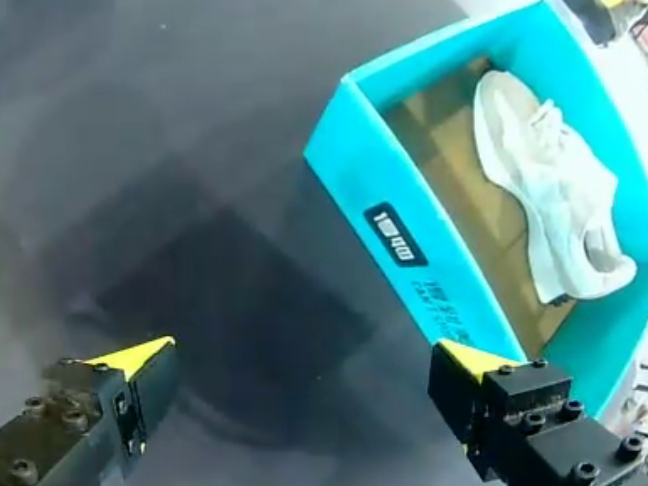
[request] What's the depth of pixel (x=49, y=232) in this frame (m)?
[reply] Approx. 0.267 m
[request] Next, the distance between pixel (x=297, y=434) and pixel (x=426, y=468). Report lengths in m.
[reply] Approx. 0.165 m
[request] Distance from camera to pixel (x=431, y=478): does it exceed 0.1 m? Return a boolean.
[reply] True
[request] depth of pixel (x=303, y=103)
Report lengths in m.
[reply] Approx. 0.334 m
